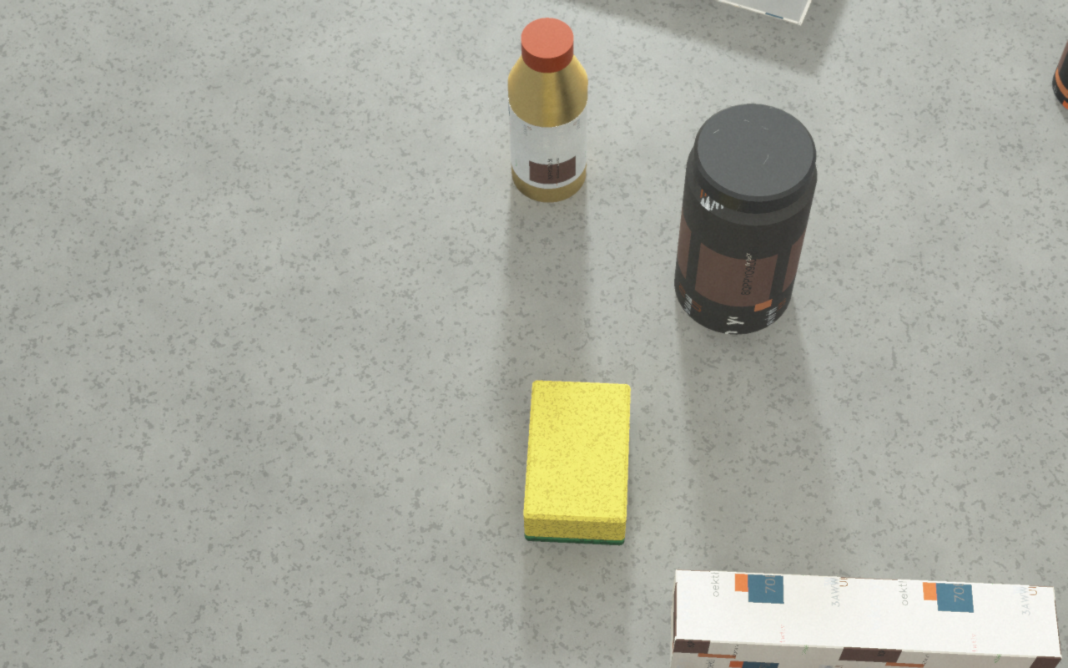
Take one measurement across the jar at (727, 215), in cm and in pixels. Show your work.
Real size ≈ 6.8 cm
Edge pixels: (682, 205), (804, 232)
Apparent size = √((804 - 682)² + (232 - 205)²) = 125 px
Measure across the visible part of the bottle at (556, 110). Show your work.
Real size ≈ 4.6 cm
Edge pixels: (509, 110), (586, 110)
Apparent size = 586 - 509 = 77 px
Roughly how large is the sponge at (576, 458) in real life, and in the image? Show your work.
Real size ≈ 9.0 cm
Edge pixels: (573, 543), (580, 383)
Apparent size = √((580 - 573)² + (543 - 383)²) = 160 px
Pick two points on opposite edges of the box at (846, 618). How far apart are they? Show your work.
Real size ≈ 19.6 cm
Edge pixels: (671, 618), (1056, 618)
Apparent size = 1056 - 671 = 385 px
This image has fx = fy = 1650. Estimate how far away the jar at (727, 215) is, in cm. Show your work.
Distance = focal length · real size / apparent size = 1650 · 6.8 / 125 = 89.8 cm
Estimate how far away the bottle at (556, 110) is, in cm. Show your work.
Distance = focal length · real size / apparent size = 1650 · 4.6 / 77 = 98.6 cm
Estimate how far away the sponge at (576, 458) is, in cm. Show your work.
Distance = focal length · real size / apparent size = 1650 · 9.0 / 160 = 92.8 cm
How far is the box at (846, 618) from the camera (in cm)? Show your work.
Distance = focal length · real size / apparent size = 1650 · 19.6 / 385 = 84.0 cm
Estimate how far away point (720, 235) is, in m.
0.892
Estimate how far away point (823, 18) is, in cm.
110.6
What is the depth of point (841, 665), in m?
0.855
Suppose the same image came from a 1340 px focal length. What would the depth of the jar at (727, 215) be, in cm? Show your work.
Distance = focal length · real size / apparent size = 1340 · 6.8 / 125 = 72.9 cm
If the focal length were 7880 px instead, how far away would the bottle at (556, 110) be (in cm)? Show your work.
Distance = focal length · real size / apparent size = 7880 · 4.6 / 77 = 470.8 cm
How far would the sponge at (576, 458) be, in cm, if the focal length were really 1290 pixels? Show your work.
Distance = focal length · real size / apparent size = 1290 · 9.0 / 160 = 72.6 cm
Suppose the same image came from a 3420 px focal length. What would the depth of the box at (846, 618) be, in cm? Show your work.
Distance = focal length · real size / apparent size = 3420 · 19.6 / 385 = 174.1 cm
